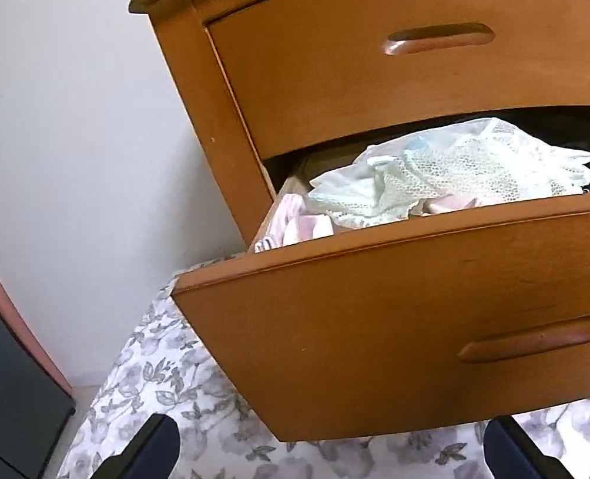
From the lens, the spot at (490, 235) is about 133 mm away.
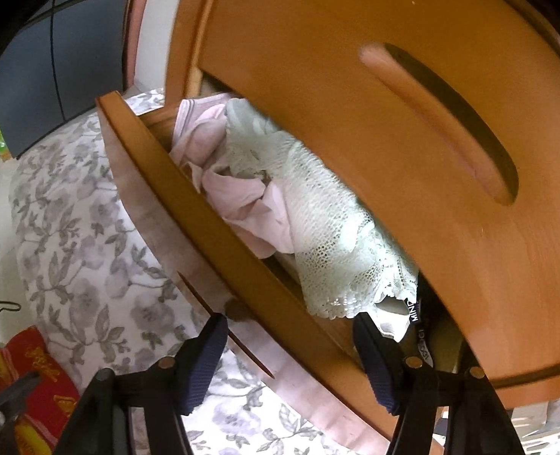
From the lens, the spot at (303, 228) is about 146 mm away.
